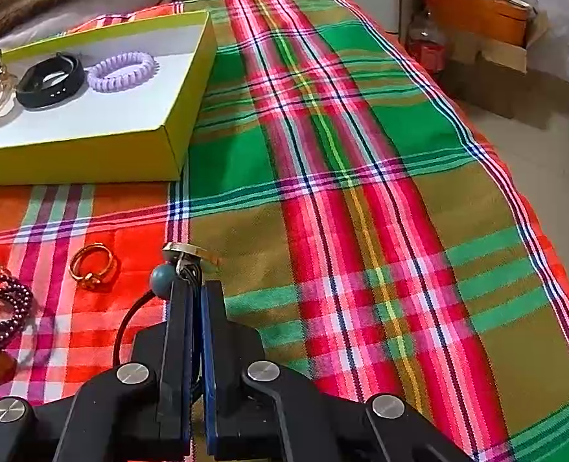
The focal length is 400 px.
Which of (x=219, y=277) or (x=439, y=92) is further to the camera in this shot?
(x=439, y=92)

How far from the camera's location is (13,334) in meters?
0.13

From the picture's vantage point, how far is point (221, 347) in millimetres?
89

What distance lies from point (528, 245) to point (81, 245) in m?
0.21

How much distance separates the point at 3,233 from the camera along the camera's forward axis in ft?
0.58

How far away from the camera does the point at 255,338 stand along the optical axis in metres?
0.10

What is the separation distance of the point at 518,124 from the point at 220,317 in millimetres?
1189

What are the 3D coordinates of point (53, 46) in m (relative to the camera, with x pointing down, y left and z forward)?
(-0.158, 0.191, 0.271)

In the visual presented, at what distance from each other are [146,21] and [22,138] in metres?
0.13

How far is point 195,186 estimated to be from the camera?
193 millimetres

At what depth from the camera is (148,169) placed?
18.6 centimetres

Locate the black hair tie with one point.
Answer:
[130, 323]

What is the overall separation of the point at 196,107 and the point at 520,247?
19.0 cm

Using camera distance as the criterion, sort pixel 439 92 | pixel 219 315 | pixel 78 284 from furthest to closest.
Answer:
pixel 439 92 → pixel 78 284 → pixel 219 315

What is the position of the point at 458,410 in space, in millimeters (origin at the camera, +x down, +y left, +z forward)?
(63, -65, 123)

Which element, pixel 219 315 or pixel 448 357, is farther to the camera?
pixel 448 357

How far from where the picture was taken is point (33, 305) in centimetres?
15.1

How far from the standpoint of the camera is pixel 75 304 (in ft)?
0.50
